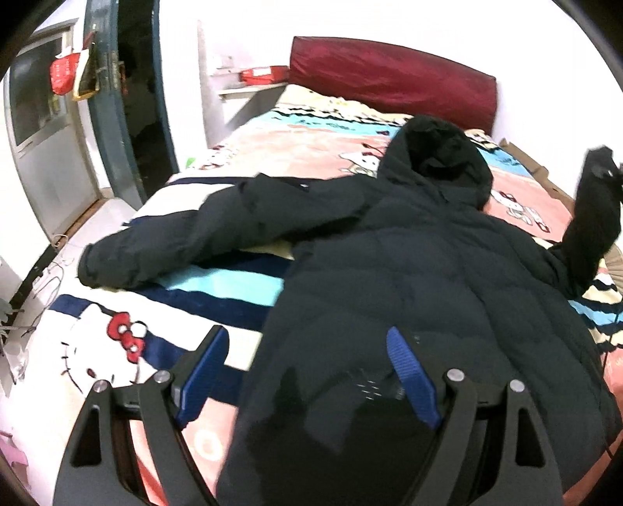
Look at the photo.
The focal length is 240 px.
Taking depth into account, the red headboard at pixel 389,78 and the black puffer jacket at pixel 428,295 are 153.5 cm apart.
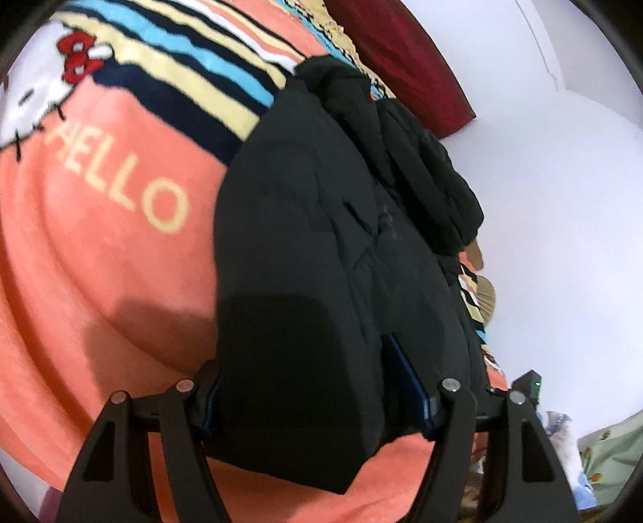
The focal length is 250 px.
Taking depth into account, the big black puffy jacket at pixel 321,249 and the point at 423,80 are 181.1 cm apart.
